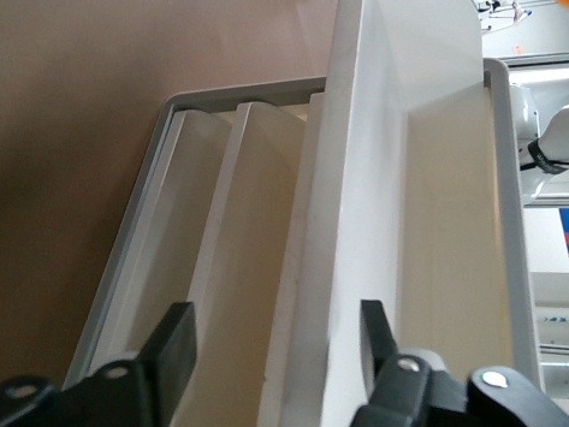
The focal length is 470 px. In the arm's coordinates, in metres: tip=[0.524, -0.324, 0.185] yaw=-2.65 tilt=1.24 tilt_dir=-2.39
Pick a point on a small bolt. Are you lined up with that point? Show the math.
Small bolt: at (409, 365)
Spot straight below the gripper: (278, 323)
Error right in the picture ≈ -0.036 m, ignoring height (the point only appears right of the landing spot because of the viewpoint)
Error up in the picture ≈ 0.000 m
Picture right, in the arm's axes = (cos(yaw), sin(yaw)) = (cos(-2.65), sin(-2.65)) = (-0.882, -0.472)
Picture up, in the arm's axes = (-sin(yaw), cos(yaw)) = (0.472, -0.882)
Move = error right · picture right + error up · picture up = -0.036 · (-0.882, -0.472) + 0.000 · (0.472, -0.882) = (0.032, 0.017) m
Goal = tip + move = (0.524, -0.324) + (0.032, 0.017) = (0.556, -0.307) m
Distance to move = √(0.032² + 0.017²) = 0.036 m
Lined up (within 0.02 m)? 0.036 ≥ 0.02, so no
